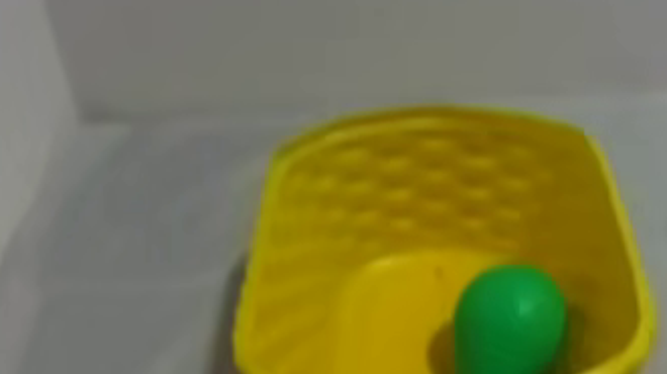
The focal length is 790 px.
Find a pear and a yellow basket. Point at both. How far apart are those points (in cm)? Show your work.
Pear: pixel (508, 326), depth ≈ 41.9 cm
Yellow basket: pixel (273, 241), depth ≈ 43.0 cm
Difference across the image ≈ 13.6 cm
Depth difference = 43.0 − 41.9 = 1.1 cm
Straight-line distance = √(difference across the image² + depth difference²) = √(13.6² + 1.1²) = 13.6 cm
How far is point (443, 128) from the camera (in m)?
0.484
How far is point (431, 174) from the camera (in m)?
0.506
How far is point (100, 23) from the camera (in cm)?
64.5
